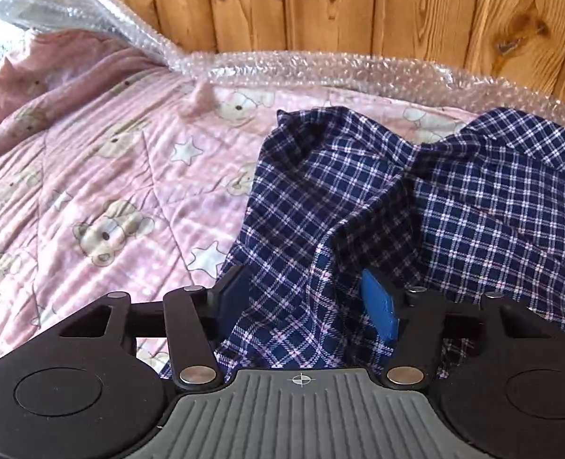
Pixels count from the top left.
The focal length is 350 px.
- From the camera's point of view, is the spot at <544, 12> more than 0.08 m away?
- Yes.
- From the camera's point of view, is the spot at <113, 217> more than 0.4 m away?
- No.
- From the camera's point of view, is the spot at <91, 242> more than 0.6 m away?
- No.
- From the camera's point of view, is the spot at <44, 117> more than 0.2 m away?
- Yes.
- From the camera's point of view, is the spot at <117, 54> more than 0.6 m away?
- No.
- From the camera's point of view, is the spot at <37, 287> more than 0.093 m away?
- Yes.
